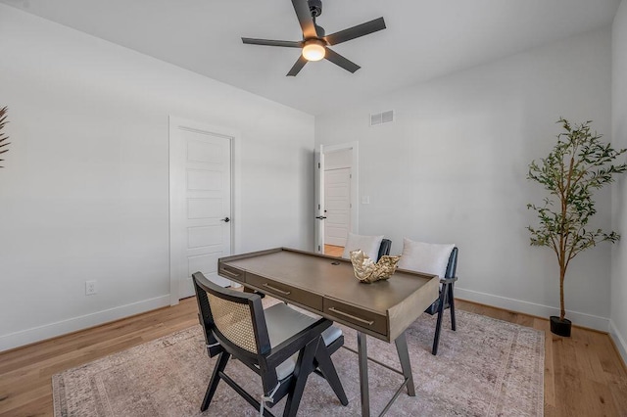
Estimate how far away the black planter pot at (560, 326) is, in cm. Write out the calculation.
Edges: (549, 326), (571, 326)
True span ~ 19.2 cm
Span in the image = 571 - 549 = 22 px
Focal length ~ 260 px
Depth = focal length * true span / span in the image = 260 * 19.2 / 22 = 226.9 cm
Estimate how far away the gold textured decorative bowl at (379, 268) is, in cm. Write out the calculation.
Edges: (350, 259), (397, 267)
True span ~ 29.0 cm
Span in the image = sqrt((397 - 350)**2 + (267 - 259)**2) = 48 px
Depth = focal length * true span / span in the image = 260 * 29.0 / 48 = 157.1 cm
